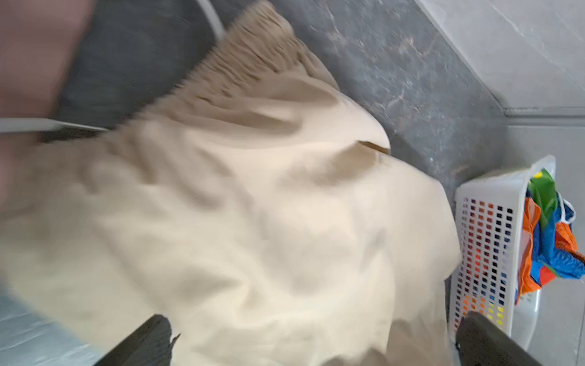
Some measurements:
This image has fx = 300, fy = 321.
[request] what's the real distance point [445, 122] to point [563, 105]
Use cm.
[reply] 38.0 cm.
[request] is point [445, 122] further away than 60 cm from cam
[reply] No.
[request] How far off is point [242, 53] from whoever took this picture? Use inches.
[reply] 7.9 in.
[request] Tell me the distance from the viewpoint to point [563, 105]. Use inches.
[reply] 22.8 in.
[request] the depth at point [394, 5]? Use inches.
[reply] 12.3 in.
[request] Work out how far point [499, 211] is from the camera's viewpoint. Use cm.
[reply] 42.9 cm.
